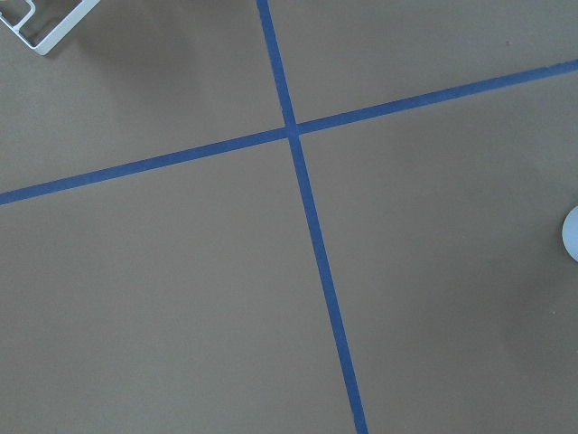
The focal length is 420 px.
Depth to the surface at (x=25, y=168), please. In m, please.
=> about 0.376 metres
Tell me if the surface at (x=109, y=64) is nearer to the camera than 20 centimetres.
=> no
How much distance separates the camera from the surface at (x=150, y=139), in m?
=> about 0.375 metres
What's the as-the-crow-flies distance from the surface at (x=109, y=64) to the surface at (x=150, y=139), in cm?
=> about 7.8 centimetres
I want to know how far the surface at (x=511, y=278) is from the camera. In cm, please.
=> about 36.6 centimetres
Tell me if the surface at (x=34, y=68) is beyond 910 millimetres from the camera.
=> no
